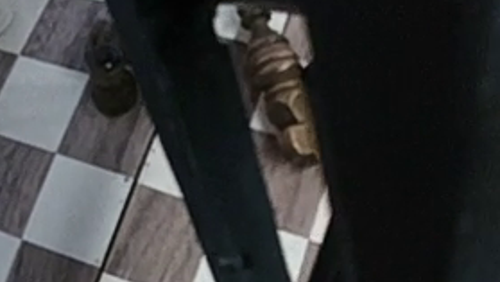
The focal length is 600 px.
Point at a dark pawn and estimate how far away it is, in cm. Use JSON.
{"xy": [113, 87], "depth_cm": 18.9}
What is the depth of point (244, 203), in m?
0.083
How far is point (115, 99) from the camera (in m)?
0.193
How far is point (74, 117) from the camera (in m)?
0.197
